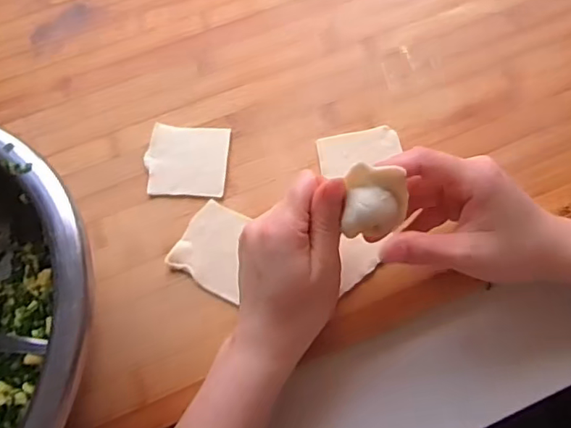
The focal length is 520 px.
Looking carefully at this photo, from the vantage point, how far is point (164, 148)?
0.41 m

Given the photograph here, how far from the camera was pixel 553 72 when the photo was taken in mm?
365

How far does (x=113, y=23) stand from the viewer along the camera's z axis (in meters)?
0.45

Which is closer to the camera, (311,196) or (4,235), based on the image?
(311,196)

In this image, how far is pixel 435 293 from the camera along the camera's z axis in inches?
13.58

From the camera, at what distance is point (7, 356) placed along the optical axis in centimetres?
34.7

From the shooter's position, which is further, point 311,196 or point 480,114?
point 480,114

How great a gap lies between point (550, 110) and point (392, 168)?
16.3cm

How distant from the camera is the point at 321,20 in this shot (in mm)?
416

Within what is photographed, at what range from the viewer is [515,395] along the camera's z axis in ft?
1.08

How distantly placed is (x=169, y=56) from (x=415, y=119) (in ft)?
0.69

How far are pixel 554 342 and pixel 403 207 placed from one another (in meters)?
0.14

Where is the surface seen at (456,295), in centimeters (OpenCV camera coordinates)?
(11.5, 5.4, 34.3)

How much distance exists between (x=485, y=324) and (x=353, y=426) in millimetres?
105

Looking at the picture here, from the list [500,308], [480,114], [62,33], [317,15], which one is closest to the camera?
[500,308]

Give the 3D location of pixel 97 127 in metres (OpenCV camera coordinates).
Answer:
(-0.141, -0.069, 0.421)

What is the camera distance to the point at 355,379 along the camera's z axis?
34.2 centimetres

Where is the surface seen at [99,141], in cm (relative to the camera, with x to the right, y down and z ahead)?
(-13.8, -5.8, 41.8)

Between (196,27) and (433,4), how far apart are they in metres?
0.20

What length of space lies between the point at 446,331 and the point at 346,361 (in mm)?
69

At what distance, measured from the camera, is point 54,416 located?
10.80 inches

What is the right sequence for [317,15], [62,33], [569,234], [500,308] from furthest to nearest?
[62,33] → [317,15] → [500,308] → [569,234]
